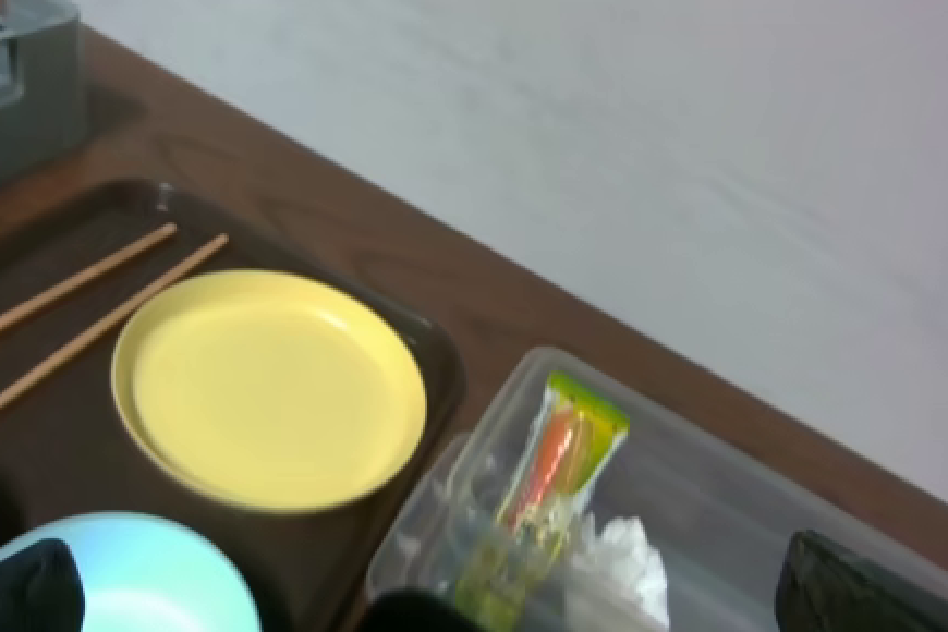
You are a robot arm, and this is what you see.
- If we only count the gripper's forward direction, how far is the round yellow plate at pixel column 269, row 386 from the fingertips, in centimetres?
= 31.0
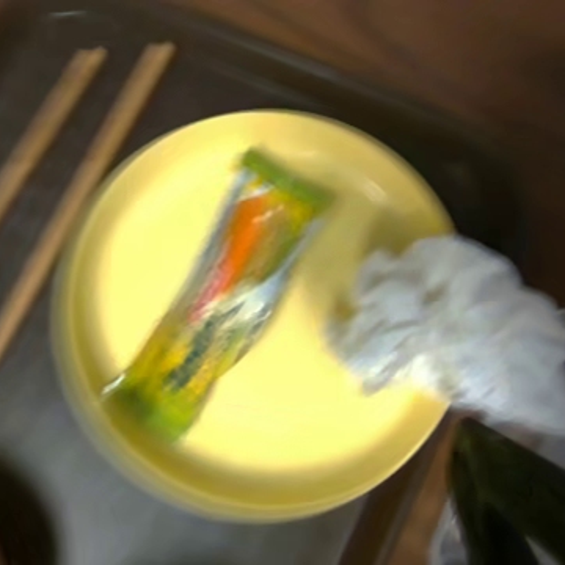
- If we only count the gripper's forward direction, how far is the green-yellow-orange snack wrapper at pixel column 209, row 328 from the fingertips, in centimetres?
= 13.4
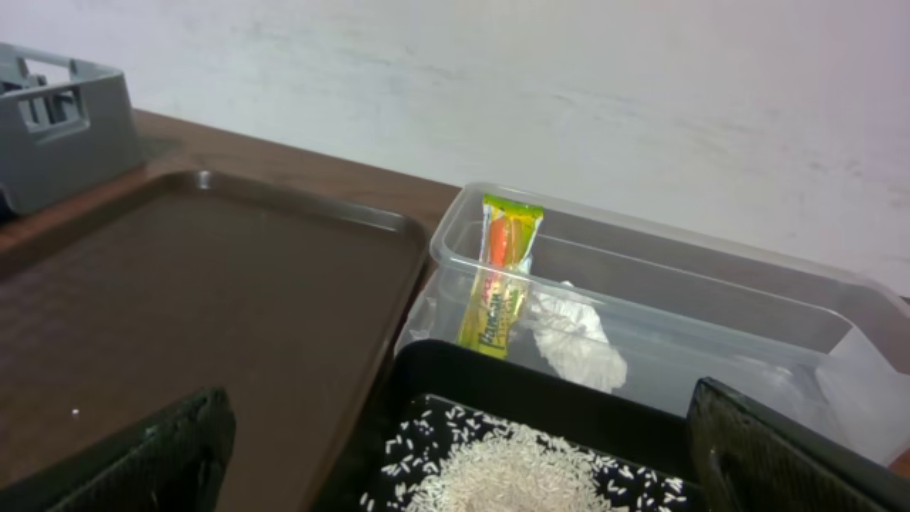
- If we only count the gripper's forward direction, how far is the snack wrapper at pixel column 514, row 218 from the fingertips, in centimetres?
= 25.8
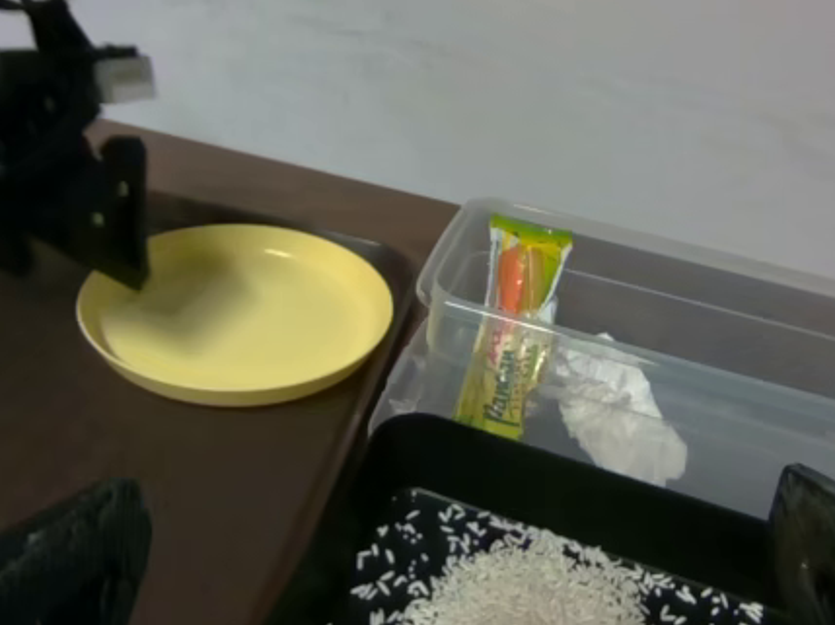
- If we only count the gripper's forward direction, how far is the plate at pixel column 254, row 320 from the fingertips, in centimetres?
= 28.4
